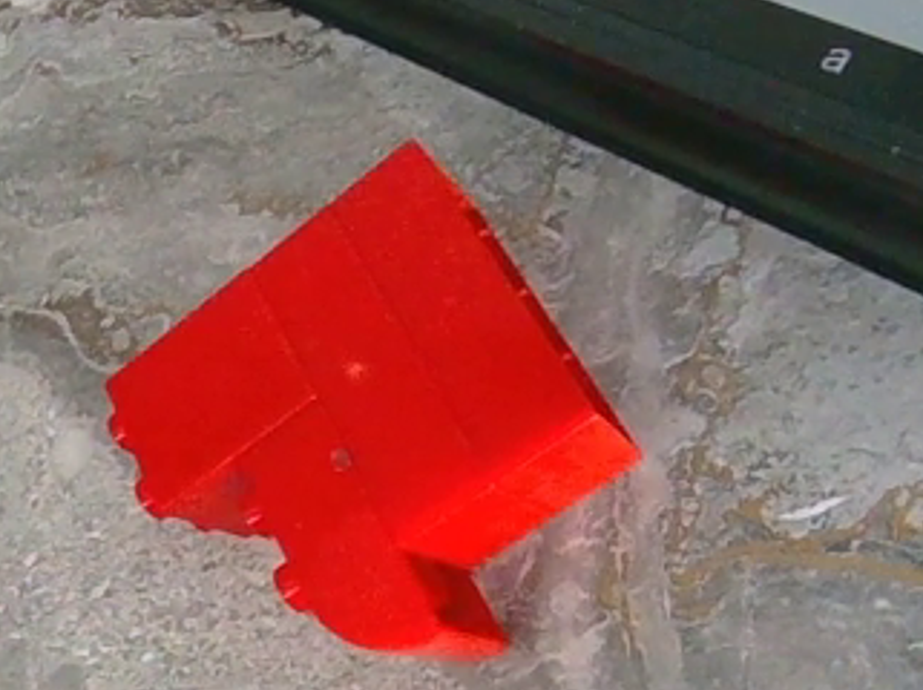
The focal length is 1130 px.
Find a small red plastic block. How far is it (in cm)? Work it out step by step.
Location: (375, 403)
Edge pixels: (245, 274), (474, 566)
Size in pixels = √((474 - 245)² + (566 - 274)²) = 371 px
Actual size ≈ 6.8 cm
Distance from the camera = focal length × actual size / size in pixels = 1130 × 6.8 / 371 = 20.7 cm
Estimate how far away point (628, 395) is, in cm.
20.3
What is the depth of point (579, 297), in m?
0.212
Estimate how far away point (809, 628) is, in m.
0.180
